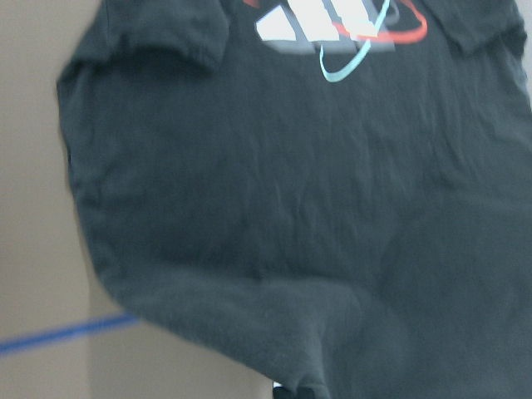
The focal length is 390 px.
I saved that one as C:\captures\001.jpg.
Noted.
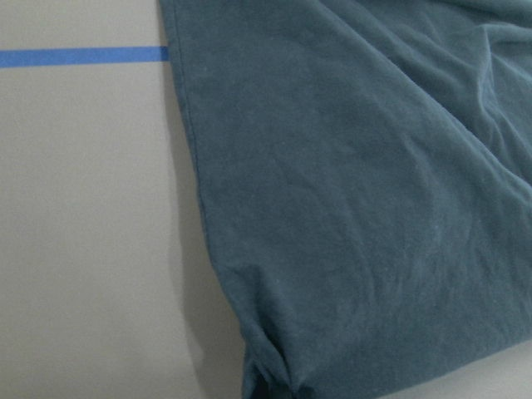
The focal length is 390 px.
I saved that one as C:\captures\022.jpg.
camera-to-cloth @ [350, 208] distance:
21 centimetres
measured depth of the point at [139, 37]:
22 centimetres
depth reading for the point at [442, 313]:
21 centimetres
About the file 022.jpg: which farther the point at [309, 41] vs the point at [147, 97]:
The point at [309, 41]
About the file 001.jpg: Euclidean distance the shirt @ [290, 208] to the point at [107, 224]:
17 centimetres
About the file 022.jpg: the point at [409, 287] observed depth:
21 centimetres
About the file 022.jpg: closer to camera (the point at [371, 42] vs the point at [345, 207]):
The point at [345, 207]
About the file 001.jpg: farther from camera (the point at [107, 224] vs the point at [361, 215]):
The point at [361, 215]
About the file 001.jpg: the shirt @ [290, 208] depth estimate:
38 centimetres
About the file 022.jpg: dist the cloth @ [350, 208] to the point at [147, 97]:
12 centimetres
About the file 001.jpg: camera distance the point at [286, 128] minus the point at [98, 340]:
8 centimetres
